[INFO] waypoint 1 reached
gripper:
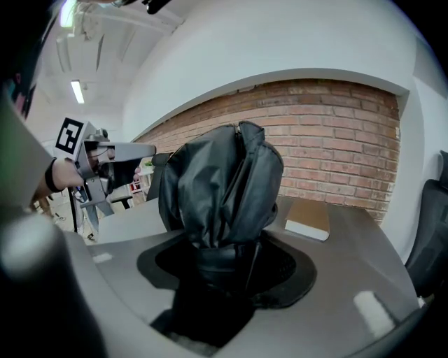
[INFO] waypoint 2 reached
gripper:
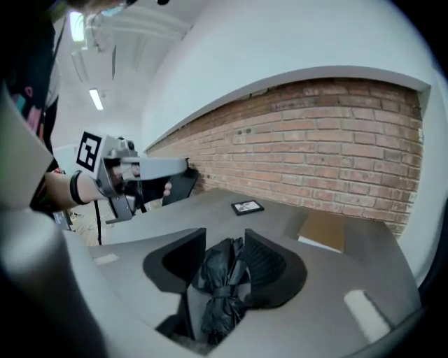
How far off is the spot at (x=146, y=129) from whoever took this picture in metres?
2.201 m
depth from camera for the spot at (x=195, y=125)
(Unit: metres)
1.020 m
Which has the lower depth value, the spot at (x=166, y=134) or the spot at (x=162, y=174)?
The spot at (x=162, y=174)
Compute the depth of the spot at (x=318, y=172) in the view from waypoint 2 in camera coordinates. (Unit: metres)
0.417 m
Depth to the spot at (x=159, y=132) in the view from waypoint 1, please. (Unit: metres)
1.283 m
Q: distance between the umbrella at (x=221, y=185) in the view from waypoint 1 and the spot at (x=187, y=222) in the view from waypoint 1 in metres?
0.041 m
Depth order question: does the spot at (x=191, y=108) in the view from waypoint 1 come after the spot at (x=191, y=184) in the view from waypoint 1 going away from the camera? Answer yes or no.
Yes
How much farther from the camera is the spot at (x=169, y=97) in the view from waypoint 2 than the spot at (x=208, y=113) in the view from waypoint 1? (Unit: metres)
0.313 m
